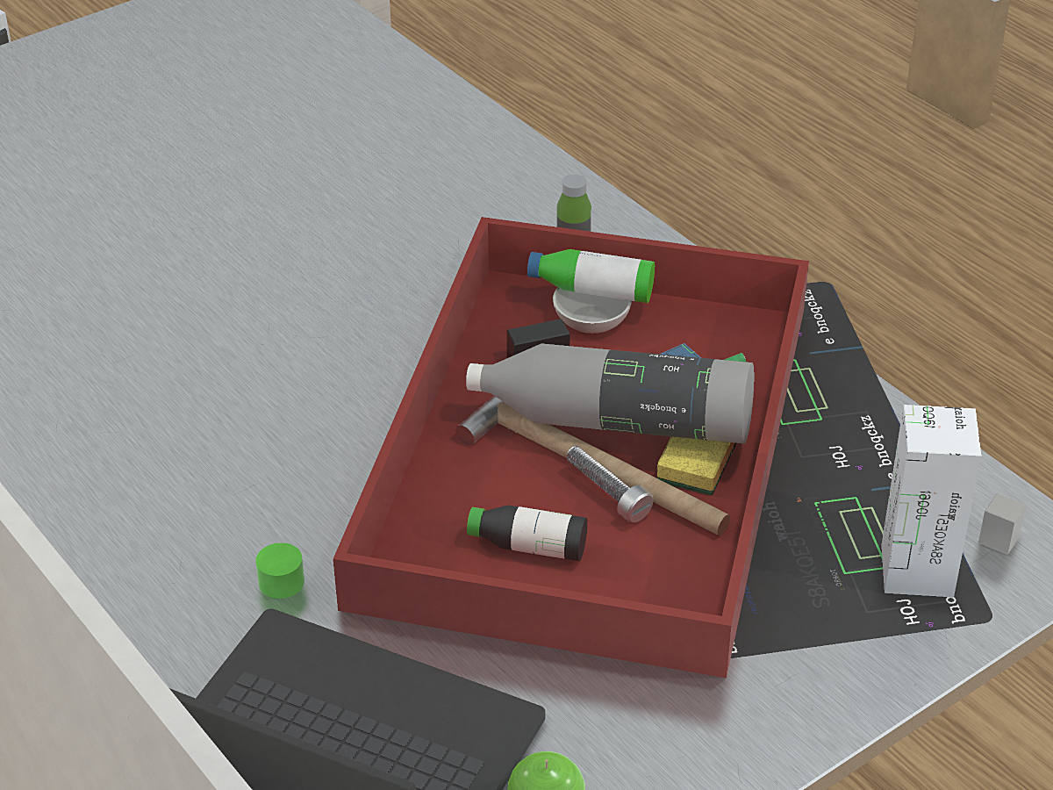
Query: If I'm looking through this camera, how far away is the laptop at x=355, y=715, in meters?
Result: approx. 1.90 m
Query: How far is the bolt at x=626, y=497 away from the spot at pixel x=664, y=649, in meters?
Result: approx. 0.20 m
Query: Of the spot at pixel x=711, y=235 and the block at x=1002, y=524, which sits deeper in the scene?
Result: the spot at pixel x=711, y=235
Query: what depth is the box at x=930, y=499 at
I need it in meters.
Result: approx. 1.95 m
Query: How far off is the spot at pixel x=361, y=556 from whoever took this picture, in meters?
Result: approx. 1.98 m
